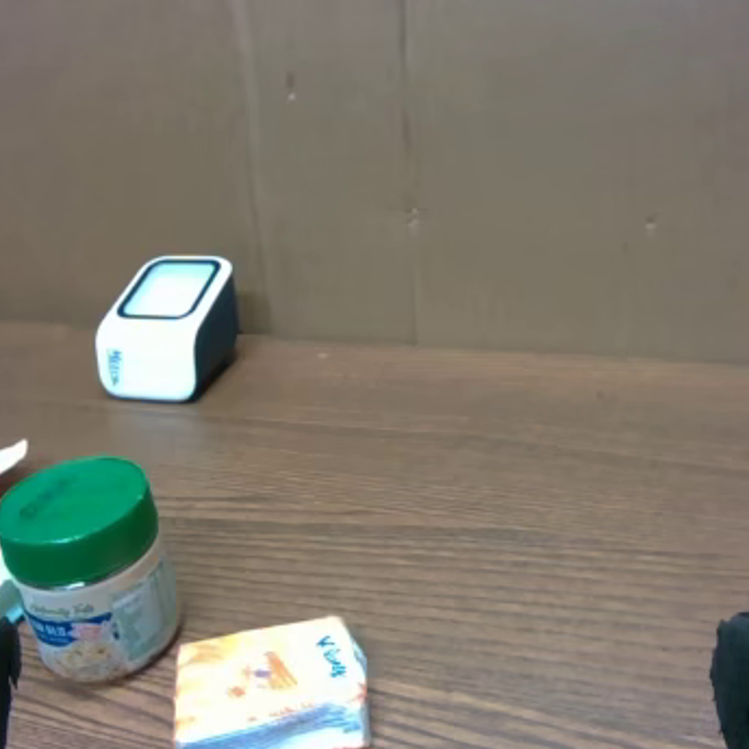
Operator: Pushing the white barcode scanner from its right side in the image, would it travel toward the middle or the edge of the photo?
A. the middle
B. the edge
Robot: B
Operator: Considering only the jar and the white barcode scanner, is the jar in the foreground or the background?
A. the foreground
B. the background
Robot: A
Operator: Raising the minimum range of a depth filter until one of the jar or the white barcode scanner is dropped, which goes first?
A. the jar
B. the white barcode scanner
Robot: A
Operator: Printing this photo line by line beginning at the top, would the jar start printing later than the white barcode scanner?
A. no
B. yes
Robot: B
Operator: If the robot turns its camera a little to the right, does the white barcode scanner move toward the middle of the view?
A. yes
B. no
Robot: B
